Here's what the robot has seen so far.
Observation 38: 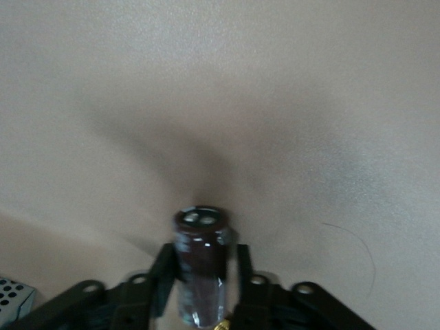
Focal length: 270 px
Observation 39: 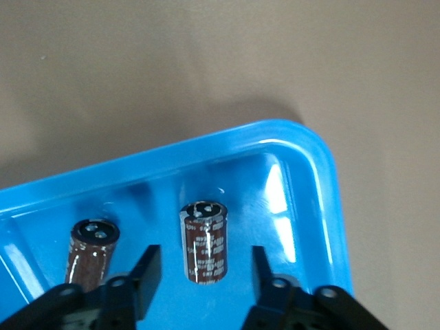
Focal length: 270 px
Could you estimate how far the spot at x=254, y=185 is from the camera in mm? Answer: Along the camera's viewing axis, the spot at x=254, y=185 is 177 mm out.
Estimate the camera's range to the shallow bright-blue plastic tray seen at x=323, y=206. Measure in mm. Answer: The picture puts the shallow bright-blue plastic tray seen at x=323, y=206 at a depth of 152 mm.
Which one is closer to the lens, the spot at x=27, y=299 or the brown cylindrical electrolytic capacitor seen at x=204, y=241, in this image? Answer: Of the spot at x=27, y=299 and the brown cylindrical electrolytic capacitor seen at x=204, y=241, the shallower in depth is the brown cylindrical electrolytic capacitor seen at x=204, y=241.
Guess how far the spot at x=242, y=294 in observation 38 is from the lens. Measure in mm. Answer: The spot at x=242, y=294 in observation 38 is at a depth of 106 mm.
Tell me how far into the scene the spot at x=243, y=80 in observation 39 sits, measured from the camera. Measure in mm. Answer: Seen from the camera, the spot at x=243, y=80 in observation 39 lies at a depth of 162 mm.
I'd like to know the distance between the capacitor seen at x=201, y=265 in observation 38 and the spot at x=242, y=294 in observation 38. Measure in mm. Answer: The 3D distance between the capacitor seen at x=201, y=265 in observation 38 and the spot at x=242, y=294 in observation 38 comes to 39 mm.
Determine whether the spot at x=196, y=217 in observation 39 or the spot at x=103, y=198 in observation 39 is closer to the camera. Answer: Of the two, the spot at x=196, y=217 in observation 39 and the spot at x=103, y=198 in observation 39, the one nearest the camera is the spot at x=196, y=217 in observation 39.
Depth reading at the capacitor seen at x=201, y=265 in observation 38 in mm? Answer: The z-distance from the camera to the capacitor seen at x=201, y=265 in observation 38 is 139 mm.
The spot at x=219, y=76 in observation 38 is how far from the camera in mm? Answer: Seen from the camera, the spot at x=219, y=76 in observation 38 lies at a depth of 133 mm.
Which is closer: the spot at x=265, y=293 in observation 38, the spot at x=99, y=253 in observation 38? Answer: The spot at x=265, y=293 in observation 38 and the spot at x=99, y=253 in observation 38 differ in depth, and the closer of them is the spot at x=265, y=293 in observation 38.
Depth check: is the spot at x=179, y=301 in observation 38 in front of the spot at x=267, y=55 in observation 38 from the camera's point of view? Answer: No
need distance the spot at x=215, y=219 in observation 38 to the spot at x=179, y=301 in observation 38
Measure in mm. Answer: The actual distance between the spot at x=215, y=219 in observation 38 and the spot at x=179, y=301 in observation 38 is close to 56 mm.
